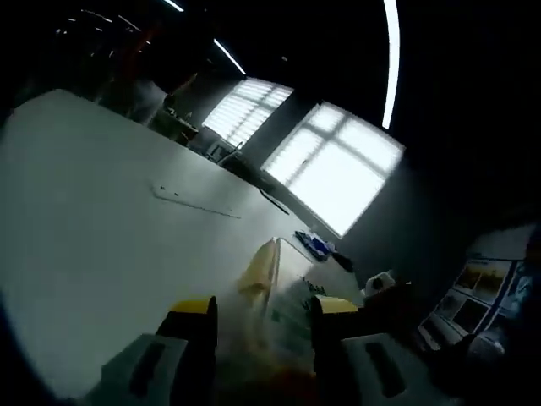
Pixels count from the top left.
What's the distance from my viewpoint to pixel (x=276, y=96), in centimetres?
Its depth is about 303.9 centimetres.
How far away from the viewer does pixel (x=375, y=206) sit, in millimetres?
I'd estimate 2068 millimetres.
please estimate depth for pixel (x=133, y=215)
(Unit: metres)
Estimated at 0.204 metres.
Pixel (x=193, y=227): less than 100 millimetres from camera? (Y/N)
N
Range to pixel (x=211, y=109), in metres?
Its depth is about 3.834 metres.
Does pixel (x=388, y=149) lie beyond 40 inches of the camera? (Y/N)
Y
